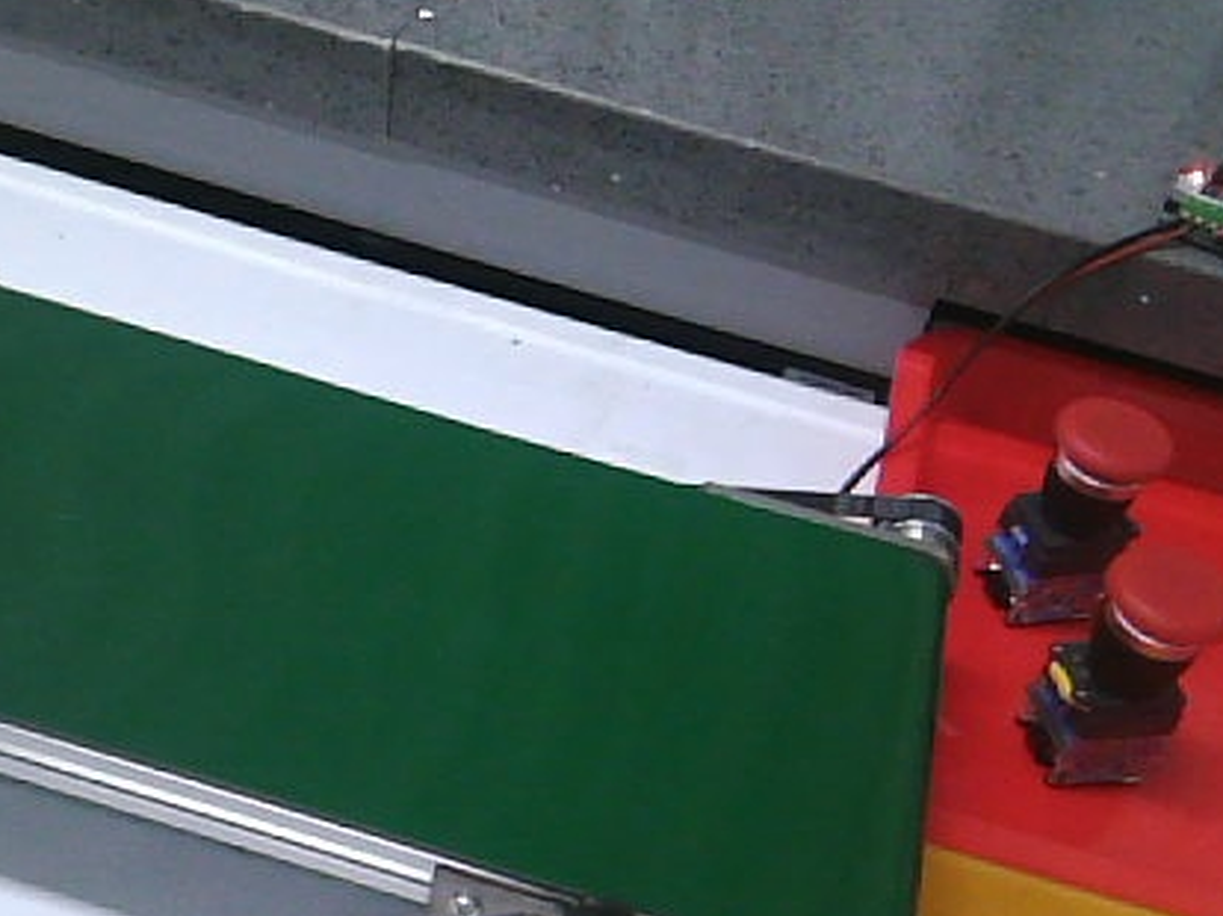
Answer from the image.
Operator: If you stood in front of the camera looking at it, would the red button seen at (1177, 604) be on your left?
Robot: yes
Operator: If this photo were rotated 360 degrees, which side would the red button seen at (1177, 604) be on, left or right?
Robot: right
